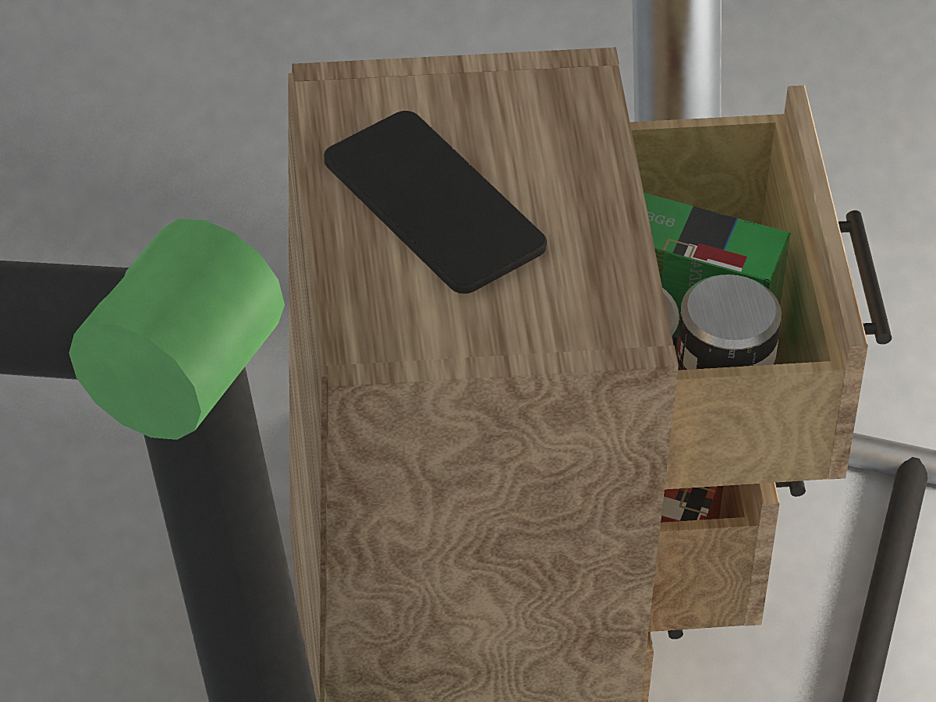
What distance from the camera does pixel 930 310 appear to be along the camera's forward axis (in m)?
3.058

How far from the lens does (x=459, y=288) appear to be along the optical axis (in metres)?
2.387

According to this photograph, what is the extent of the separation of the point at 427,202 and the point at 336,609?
287mm

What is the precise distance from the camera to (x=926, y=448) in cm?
292.4

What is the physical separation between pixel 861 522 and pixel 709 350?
0.523m

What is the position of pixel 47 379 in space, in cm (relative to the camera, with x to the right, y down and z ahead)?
(-33.6, 2.3, 297.5)

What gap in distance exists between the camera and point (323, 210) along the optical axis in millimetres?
2438

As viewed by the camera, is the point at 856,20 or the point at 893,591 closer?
the point at 893,591

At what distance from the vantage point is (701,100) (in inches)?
106.67

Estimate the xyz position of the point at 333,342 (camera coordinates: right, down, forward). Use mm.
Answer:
(-85, -5, 2360)

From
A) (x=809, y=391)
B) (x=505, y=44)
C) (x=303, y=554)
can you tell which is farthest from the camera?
(x=505, y=44)

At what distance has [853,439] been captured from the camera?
2926 millimetres

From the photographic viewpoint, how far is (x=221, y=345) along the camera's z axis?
7.233 feet

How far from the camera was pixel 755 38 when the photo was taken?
3.269 meters

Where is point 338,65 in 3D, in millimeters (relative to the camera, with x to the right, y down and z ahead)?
(-88, -194, 2529)

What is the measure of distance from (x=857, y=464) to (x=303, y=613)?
0.474 meters

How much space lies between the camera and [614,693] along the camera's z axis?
2609 millimetres

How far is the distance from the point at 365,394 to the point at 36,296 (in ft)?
0.747

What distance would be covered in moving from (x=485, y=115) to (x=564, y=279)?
0.517ft

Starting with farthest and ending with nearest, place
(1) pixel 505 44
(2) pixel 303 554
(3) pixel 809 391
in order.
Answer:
1. (1) pixel 505 44
2. (2) pixel 303 554
3. (3) pixel 809 391

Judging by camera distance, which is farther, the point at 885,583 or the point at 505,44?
the point at 505,44

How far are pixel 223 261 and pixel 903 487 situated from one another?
0.846 metres
